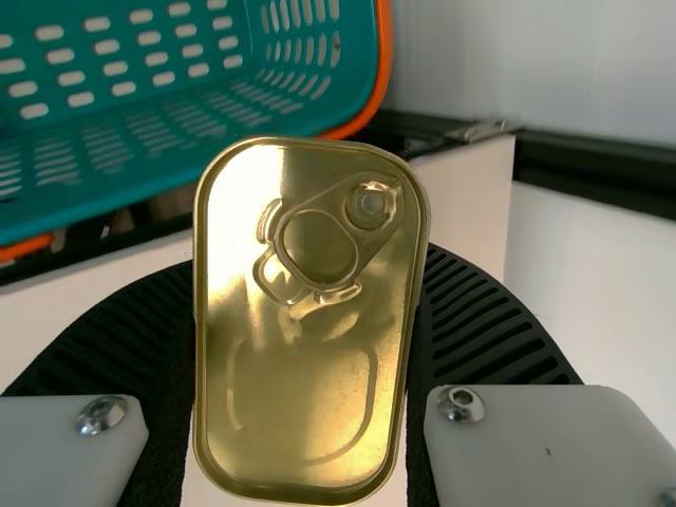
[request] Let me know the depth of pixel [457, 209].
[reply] 13.2 inches
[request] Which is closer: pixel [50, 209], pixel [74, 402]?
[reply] pixel [74, 402]
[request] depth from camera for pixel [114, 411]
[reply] 2.6 inches
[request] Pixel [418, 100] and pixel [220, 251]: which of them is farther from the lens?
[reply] pixel [418, 100]
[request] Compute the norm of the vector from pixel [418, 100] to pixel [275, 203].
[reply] 17.1 inches
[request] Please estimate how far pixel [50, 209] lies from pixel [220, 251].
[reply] 6.8 inches
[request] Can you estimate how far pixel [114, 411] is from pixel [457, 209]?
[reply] 12.0 inches
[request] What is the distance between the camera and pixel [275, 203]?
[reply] 3.8 inches
